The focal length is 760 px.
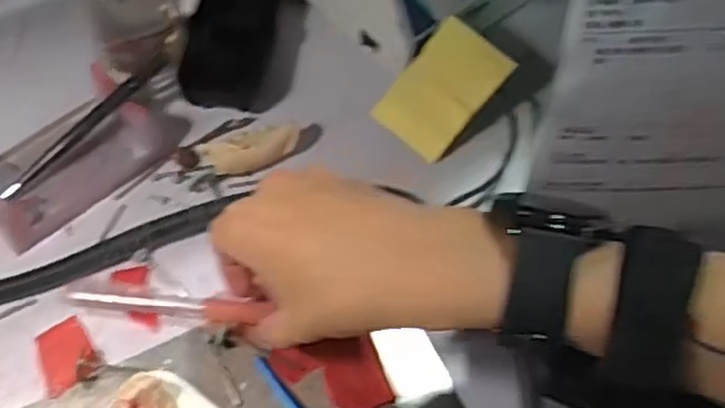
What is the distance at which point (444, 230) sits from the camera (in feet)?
0.971

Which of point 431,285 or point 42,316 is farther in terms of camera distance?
point 42,316

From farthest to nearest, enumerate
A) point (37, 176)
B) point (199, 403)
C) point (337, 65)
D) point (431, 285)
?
point (337, 65), point (37, 176), point (199, 403), point (431, 285)

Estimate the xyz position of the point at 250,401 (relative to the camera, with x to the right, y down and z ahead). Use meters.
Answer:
(-0.056, 0.099, 0.377)

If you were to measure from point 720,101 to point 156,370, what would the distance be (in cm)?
28.7

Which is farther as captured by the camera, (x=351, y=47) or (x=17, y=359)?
(x=351, y=47)

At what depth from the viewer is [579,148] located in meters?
0.345

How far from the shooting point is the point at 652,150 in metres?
0.341

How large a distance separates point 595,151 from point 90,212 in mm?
275

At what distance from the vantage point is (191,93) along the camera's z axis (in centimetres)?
45.3

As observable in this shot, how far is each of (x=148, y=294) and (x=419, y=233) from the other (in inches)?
7.05

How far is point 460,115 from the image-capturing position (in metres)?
0.450

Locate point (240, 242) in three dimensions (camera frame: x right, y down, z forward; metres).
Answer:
(-0.054, 0.017, 0.331)

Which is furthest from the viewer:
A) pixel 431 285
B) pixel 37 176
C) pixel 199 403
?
pixel 37 176

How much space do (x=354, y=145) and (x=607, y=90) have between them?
0.586ft

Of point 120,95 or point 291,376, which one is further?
point 120,95

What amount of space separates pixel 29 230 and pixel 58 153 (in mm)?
47

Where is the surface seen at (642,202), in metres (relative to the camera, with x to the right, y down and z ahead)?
(0.131, 0.000, 0.364)

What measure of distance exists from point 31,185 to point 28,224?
23mm

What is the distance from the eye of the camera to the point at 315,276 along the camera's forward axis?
30.7 centimetres

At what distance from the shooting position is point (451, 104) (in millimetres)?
453

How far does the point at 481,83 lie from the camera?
44.9 cm

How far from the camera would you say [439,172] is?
0.454 meters
